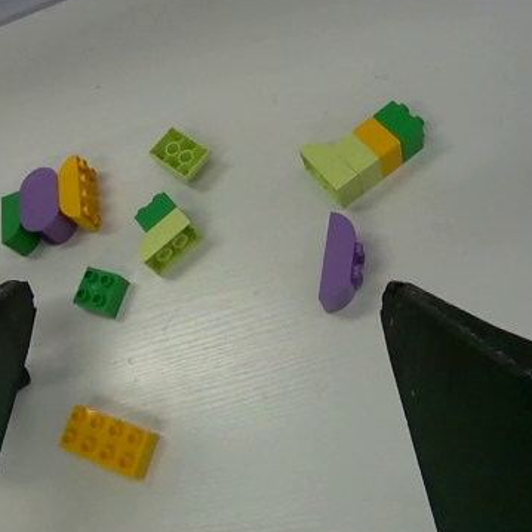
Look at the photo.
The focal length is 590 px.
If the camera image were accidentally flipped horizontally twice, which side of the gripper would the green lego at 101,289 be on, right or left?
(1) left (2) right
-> 1
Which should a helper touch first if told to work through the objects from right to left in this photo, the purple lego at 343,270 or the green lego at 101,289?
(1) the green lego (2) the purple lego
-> 2
